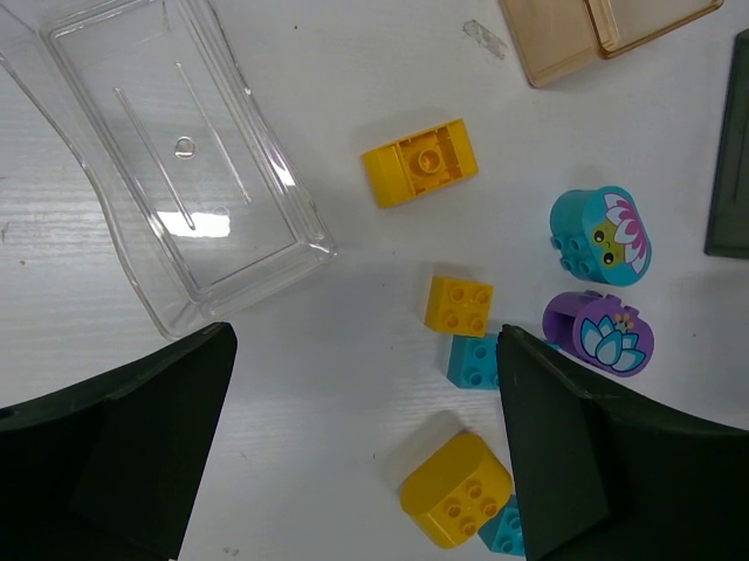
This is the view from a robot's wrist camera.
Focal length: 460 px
(1) For the teal oval lego at pixel (599, 234), what's the left/right correction for the gripper?
Solution: I'd say 13.7 cm right.
(2) sideways offset the purple lego at pixel (599, 330) vs gripper
Solution: 14.1 cm right, approximately.
(3) By how much should the gripper move forward to bring its tips level with the teal oval lego at pixel (599, 234)?
Solution: Something like 11.2 cm.
(4) Is the yellow brick at pixel (459, 490) positioned less than 30 cm from the arm's fingertips?
Solution: yes
(5) Tell me how far into the scene the purple lego at pixel (599, 330) sits, measured from the camera.
Solution: That's 27.5 cm.
